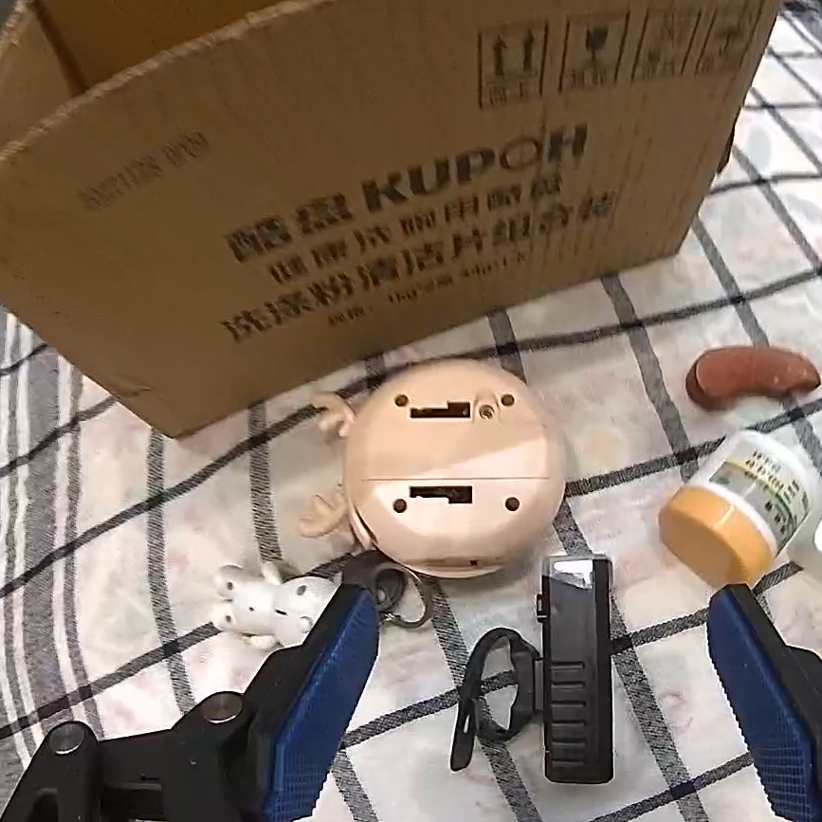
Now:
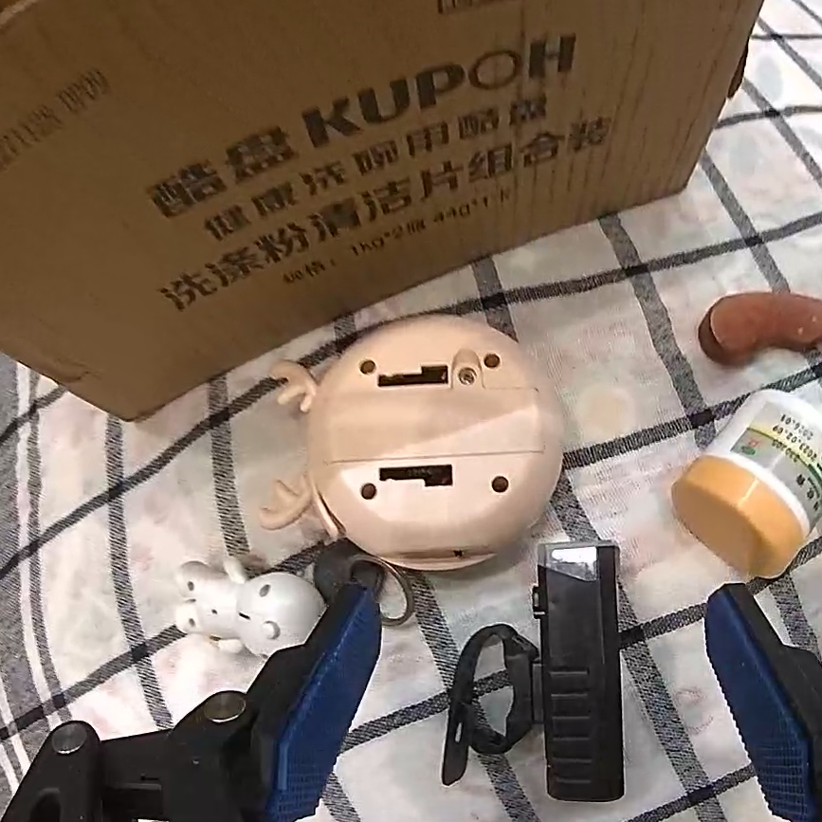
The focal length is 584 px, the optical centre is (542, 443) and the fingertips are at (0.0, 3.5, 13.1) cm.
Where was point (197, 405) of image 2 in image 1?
[238, 427]
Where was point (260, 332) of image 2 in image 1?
[301, 366]
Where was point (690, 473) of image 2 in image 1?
[675, 501]
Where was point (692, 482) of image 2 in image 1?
[676, 508]
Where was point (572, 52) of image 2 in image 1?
[584, 140]
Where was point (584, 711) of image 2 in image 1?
[581, 702]
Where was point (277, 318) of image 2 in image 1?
[317, 354]
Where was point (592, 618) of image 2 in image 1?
[588, 623]
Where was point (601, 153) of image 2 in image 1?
[605, 222]
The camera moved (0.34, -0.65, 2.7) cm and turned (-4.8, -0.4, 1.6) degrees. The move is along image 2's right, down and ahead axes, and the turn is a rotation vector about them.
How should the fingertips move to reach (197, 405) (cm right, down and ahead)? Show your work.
Match in image 1: (238, 427)
Lens distortion: too large to triangulate
Estimated depth ~ 18.1 cm
Right of the camera ~ -12.2 cm
Down from the camera ~ -1.4 cm
From the fingertips = (right, down, depth) - fingertips = (-12.2, -1.4, 18.1) - (0.0, 3.5, 13.1) = (-12.2, -4.9, 5.0) cm
Between the fingers? no
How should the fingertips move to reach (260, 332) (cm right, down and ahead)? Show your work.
Match in image 1: (301, 366)
Lens distortion: too large to triangulate
Estimated depth ~ 17.2 cm
Right of the camera ~ -9.2 cm
Down from the camera ~ -3.6 cm
From the fingertips = (right, down, depth) - fingertips = (-9.2, -3.6, 17.2) - (0.0, 3.5, 13.1) = (-9.2, -7.1, 4.1) cm
Between the fingers? no
